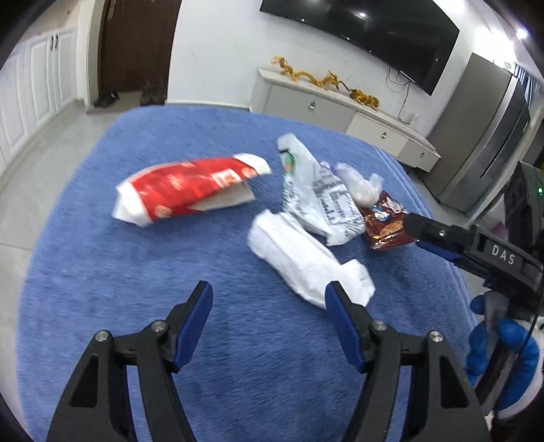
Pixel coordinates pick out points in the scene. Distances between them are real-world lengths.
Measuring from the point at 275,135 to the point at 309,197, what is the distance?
0.169 metres

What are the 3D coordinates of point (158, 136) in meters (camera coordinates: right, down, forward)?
(-0.156, -0.120, 0.244)

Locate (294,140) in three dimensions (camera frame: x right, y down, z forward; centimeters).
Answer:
(2.1, -7.4, 18.2)

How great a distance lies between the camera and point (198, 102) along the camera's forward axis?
1.232m

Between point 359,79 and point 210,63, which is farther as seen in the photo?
point 359,79

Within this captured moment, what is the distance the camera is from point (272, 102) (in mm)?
1059

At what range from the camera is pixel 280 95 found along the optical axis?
3.380 feet

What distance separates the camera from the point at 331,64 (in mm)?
1116

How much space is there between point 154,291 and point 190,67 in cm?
145.7

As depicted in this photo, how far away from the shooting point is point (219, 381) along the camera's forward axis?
3.99 inches

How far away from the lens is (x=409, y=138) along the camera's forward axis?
1348mm

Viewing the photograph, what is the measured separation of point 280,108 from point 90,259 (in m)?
1.214

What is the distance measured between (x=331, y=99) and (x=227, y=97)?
695 mm

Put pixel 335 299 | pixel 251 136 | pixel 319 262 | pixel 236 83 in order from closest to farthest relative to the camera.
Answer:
pixel 335 299 → pixel 319 262 → pixel 251 136 → pixel 236 83

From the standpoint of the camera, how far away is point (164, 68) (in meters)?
1.323

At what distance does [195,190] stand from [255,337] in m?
0.116

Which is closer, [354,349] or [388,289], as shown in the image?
[354,349]

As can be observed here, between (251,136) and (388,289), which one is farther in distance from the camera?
(251,136)

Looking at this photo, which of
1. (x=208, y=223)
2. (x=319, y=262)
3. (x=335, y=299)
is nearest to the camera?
(x=335, y=299)

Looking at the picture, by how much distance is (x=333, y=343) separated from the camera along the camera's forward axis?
138 mm

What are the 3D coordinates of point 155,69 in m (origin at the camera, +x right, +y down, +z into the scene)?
(-1.051, -1.399, 1.306)

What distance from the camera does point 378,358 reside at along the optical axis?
55mm

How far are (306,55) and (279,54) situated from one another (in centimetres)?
18.5
